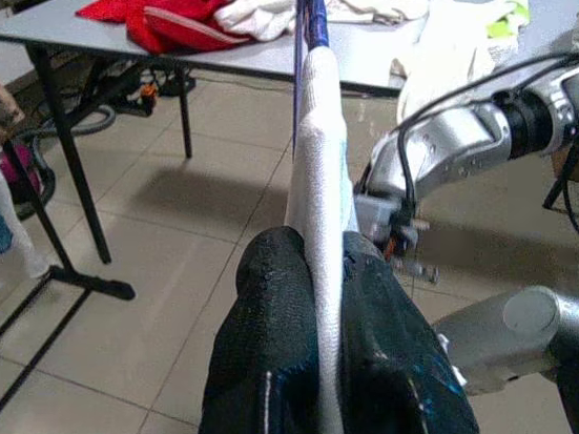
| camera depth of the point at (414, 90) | 0.67m |
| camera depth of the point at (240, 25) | 0.75m |
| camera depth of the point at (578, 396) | 0.37m |
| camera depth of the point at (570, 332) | 0.39m |
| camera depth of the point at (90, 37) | 0.78m |
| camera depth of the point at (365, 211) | 0.35m |
